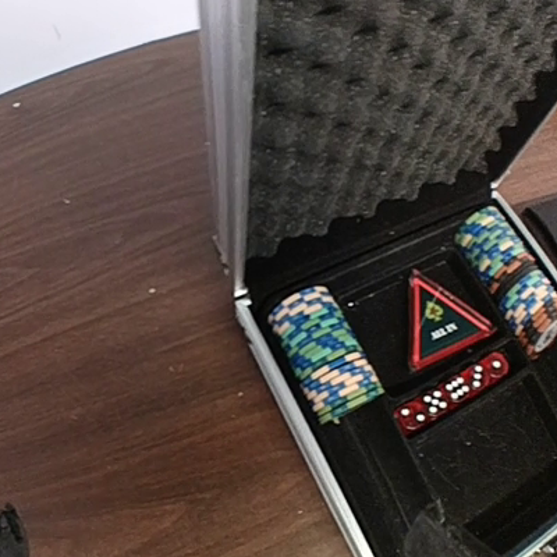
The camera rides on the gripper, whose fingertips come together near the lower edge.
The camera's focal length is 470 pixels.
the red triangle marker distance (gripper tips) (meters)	0.230
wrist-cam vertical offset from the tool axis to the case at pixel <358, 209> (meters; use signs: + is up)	+0.027
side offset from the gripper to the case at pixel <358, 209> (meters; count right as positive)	+0.080
